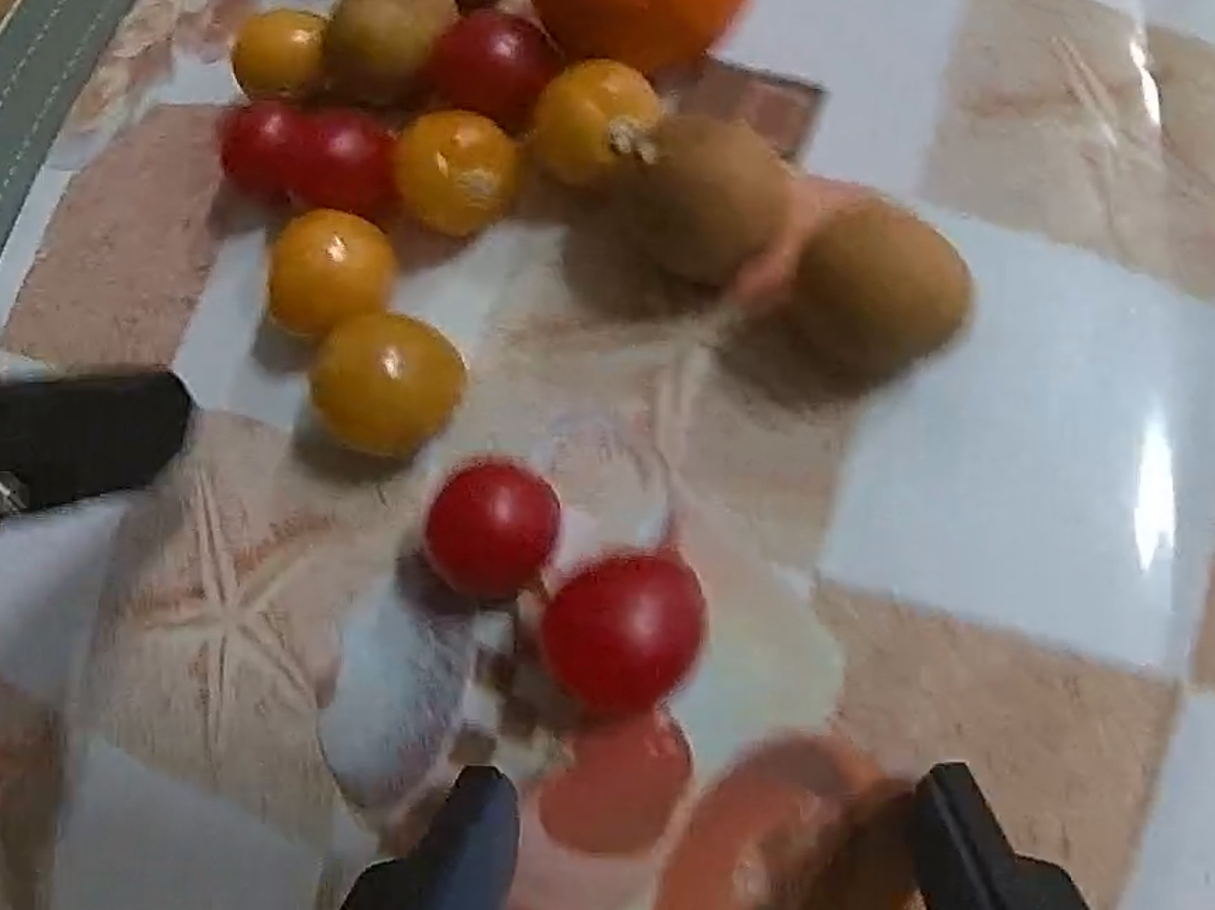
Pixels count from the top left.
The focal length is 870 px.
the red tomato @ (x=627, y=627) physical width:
23 millimetres
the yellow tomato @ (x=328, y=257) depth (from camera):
121 millimetres
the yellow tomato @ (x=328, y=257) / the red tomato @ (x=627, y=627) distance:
75 millimetres
